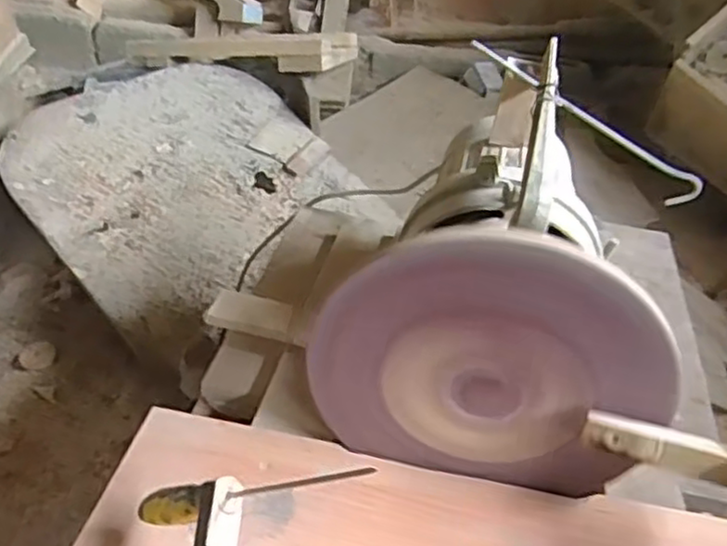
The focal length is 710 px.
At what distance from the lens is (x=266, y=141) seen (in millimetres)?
1415

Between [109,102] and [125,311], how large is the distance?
0.478 m

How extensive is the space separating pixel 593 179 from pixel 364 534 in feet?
3.569

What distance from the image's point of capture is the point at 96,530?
507mm

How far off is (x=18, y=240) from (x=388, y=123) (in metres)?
0.885

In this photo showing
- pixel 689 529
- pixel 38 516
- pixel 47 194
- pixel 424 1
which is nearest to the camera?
pixel 689 529

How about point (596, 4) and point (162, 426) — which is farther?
point (596, 4)

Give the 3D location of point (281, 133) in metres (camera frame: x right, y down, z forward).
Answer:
(-0.165, -0.281, 1.433)

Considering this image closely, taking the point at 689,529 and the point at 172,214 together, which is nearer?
the point at 689,529

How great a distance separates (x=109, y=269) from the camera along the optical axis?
1151mm

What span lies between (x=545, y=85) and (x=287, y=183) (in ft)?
2.771

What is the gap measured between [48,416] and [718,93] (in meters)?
1.254

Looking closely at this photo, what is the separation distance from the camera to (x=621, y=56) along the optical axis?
186.2 centimetres

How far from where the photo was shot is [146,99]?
1.402 meters

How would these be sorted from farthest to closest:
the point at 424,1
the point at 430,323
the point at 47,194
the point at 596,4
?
the point at 424,1 → the point at 596,4 → the point at 47,194 → the point at 430,323

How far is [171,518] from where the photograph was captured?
1.526 ft

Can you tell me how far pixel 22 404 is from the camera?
1075 mm

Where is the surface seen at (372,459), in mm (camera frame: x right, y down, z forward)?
(8, 154, 586)

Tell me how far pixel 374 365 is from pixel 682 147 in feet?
3.796

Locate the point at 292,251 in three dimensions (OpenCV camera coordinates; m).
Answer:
(-0.086, -0.026, 0.864)

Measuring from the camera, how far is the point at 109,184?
4.093ft

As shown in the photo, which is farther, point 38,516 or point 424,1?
point 424,1

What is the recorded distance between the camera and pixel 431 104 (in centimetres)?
178.9
